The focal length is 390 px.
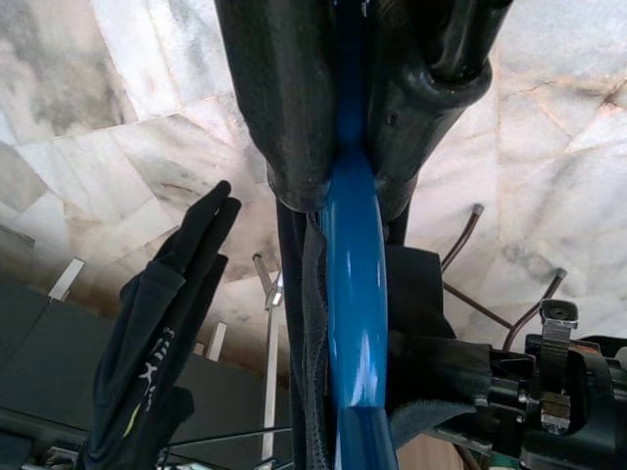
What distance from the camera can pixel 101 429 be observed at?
1.793 ft

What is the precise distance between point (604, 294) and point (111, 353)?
144.9 cm

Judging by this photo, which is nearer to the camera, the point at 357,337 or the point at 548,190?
the point at 357,337

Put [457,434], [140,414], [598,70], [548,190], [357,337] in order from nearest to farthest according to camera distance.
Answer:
[357,337]
[457,434]
[140,414]
[598,70]
[548,190]

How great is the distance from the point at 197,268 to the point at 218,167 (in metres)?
0.408

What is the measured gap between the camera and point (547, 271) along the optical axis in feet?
4.045

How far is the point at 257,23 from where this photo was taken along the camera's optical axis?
74mm

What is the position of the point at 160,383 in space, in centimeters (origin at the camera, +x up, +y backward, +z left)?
(-23.0, -63.8, 24.9)

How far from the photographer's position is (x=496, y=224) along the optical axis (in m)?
1.114

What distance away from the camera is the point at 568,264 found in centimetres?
120.2

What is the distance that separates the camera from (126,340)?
577 millimetres

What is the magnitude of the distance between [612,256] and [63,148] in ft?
5.219

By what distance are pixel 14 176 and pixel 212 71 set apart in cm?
72.8

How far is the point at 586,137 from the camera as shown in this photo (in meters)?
0.898

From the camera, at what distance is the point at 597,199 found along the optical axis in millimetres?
1017

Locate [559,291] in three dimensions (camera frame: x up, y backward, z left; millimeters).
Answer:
(-161, -1292, -816)

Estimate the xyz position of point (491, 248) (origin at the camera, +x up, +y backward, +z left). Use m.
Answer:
(-0.017, -1.182, -0.537)

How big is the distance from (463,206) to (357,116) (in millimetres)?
1084

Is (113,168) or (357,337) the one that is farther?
(113,168)

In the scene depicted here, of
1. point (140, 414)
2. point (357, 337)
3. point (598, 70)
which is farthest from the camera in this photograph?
point (598, 70)

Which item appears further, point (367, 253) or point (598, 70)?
point (598, 70)

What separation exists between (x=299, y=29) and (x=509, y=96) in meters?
0.924

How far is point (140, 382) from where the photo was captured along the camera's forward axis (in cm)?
58.6
